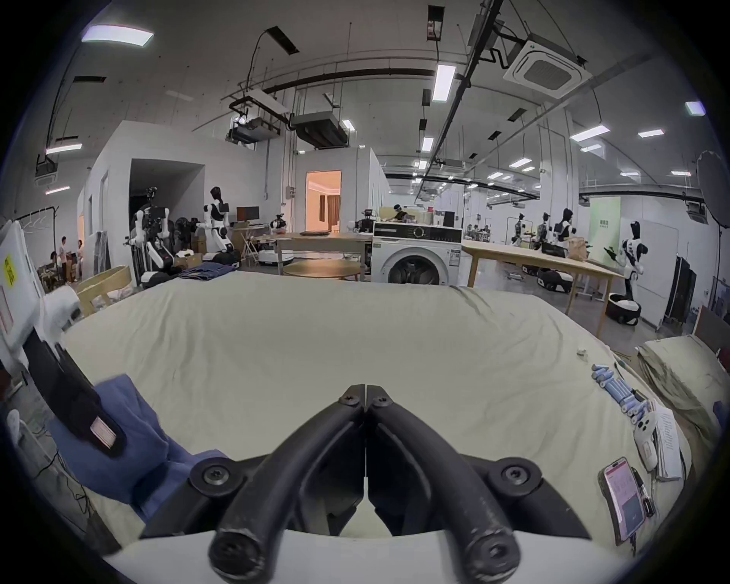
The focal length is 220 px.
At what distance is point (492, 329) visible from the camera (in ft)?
1.852

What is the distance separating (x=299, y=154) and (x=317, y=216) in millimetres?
2184

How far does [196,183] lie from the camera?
11.943 feet

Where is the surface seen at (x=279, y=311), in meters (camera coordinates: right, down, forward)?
(-0.272, 0.062, 0.651)

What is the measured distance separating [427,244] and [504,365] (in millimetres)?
1045

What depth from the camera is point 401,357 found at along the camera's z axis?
0.449 meters

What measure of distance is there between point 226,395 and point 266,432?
115 millimetres

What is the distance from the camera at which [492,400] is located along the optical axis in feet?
1.029

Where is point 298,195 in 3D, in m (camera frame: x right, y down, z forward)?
(-2.081, -3.020, 6.176)

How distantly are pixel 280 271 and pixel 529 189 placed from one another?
9520 millimetres

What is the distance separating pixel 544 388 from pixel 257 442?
1.729 feet

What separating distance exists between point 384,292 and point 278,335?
1.589 feet

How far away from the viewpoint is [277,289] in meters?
0.862

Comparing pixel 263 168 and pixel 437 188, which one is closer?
pixel 263 168

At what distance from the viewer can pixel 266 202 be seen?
5.626 m

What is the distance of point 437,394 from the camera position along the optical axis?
341 mm

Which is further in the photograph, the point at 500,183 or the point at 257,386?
the point at 500,183

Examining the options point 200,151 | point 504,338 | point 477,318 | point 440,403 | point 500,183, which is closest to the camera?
point 440,403

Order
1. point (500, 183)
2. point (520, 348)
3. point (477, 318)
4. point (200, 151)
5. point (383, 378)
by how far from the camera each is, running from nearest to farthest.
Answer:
point (383, 378), point (520, 348), point (477, 318), point (200, 151), point (500, 183)

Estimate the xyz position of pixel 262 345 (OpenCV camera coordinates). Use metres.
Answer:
(-0.240, 0.125, 0.463)

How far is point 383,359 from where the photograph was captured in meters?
0.444

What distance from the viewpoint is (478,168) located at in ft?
22.930

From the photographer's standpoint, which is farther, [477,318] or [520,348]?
[477,318]
